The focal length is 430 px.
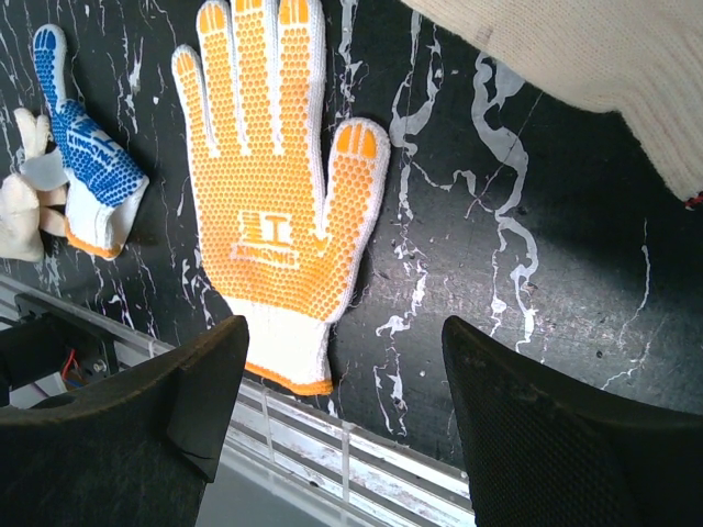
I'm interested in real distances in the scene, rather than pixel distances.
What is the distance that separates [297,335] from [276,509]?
176mm

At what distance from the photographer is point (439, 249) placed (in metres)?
0.21

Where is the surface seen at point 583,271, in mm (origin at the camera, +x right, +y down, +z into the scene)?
(94, 1, 174)

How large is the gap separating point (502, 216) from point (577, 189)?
31mm

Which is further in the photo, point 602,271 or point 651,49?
point 602,271

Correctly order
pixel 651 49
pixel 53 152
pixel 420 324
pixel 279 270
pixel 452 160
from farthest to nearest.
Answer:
pixel 53 152 > pixel 279 270 > pixel 420 324 > pixel 452 160 > pixel 651 49

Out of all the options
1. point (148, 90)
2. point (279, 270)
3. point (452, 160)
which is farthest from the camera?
point (148, 90)

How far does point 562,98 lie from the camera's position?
15.8cm

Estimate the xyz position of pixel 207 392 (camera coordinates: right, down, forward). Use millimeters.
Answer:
(-36, 31, 108)

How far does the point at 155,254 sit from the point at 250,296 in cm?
12.1

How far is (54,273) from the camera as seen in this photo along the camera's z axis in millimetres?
458

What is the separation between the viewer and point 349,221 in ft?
0.72

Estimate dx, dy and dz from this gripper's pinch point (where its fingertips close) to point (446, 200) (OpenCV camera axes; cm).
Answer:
(4.6, -5.1, 4.9)

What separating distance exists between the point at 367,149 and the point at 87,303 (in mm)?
372

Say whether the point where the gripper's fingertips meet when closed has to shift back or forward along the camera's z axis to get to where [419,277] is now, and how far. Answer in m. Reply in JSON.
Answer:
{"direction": "forward", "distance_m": 0.068}

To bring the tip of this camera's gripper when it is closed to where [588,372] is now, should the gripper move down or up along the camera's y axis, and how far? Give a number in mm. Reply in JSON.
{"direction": "down", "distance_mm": 26}

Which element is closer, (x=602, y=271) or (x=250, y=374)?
(x=602, y=271)

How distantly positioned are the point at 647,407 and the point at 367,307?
0.567ft

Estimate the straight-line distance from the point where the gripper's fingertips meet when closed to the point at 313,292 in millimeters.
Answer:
94

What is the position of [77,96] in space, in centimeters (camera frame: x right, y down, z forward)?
(-21.9, -13.8, 34.0)

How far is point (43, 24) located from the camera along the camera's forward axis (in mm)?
340

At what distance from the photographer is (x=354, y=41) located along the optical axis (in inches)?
7.92

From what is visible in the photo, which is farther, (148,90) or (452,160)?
(148,90)

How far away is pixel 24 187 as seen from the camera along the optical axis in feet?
1.14

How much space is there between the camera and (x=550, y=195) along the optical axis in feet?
0.57

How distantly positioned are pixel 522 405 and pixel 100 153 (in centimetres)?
33.4

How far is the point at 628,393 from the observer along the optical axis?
17.8cm
